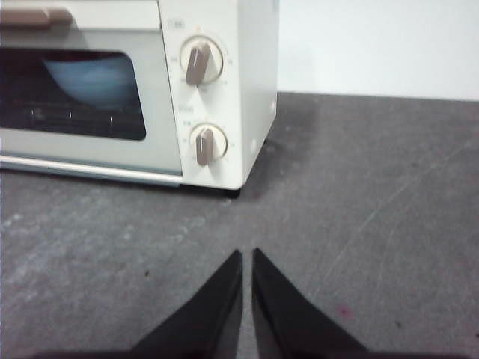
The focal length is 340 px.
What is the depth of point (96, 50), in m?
0.299
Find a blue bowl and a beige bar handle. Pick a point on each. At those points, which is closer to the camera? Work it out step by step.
Blue bowl: at (102, 84), depth: about 31.9 cm
Beige bar handle: at (12, 18), depth: about 26.6 cm
Comparison: 26.6 < 31.9
Closer to the camera: beige bar handle
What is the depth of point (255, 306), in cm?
10.8
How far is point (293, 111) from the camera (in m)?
0.608
